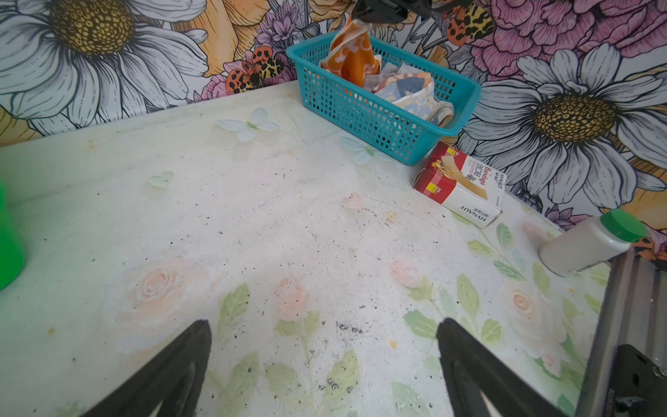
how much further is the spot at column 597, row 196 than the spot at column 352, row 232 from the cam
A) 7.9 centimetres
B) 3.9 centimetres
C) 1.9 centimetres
A) 7.9 centimetres
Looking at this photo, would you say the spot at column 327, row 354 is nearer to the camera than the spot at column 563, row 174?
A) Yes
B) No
A) Yes
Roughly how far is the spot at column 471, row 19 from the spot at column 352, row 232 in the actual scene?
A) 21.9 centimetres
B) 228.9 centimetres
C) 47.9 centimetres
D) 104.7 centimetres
C) 47.9 centimetres
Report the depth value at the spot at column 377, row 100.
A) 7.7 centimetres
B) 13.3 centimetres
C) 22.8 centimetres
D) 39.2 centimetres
D) 39.2 centimetres
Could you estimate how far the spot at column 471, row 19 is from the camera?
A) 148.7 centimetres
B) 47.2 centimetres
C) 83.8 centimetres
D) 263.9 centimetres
B) 47.2 centimetres
